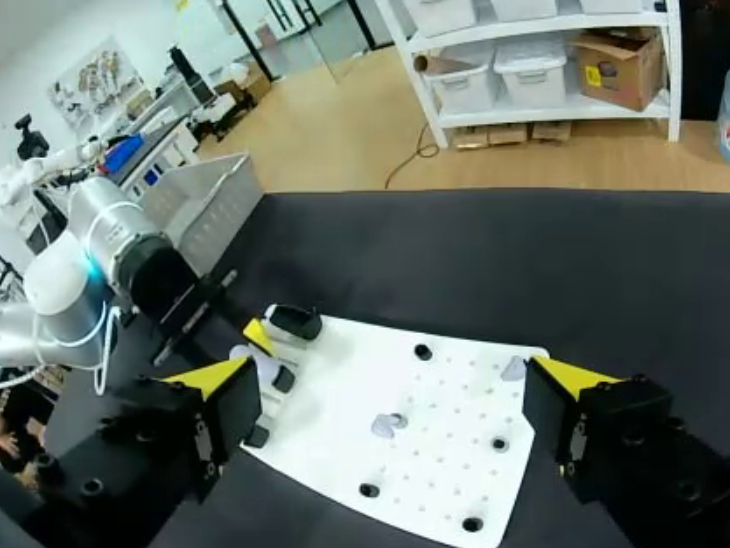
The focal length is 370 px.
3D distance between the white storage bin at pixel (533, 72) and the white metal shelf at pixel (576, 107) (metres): 0.247
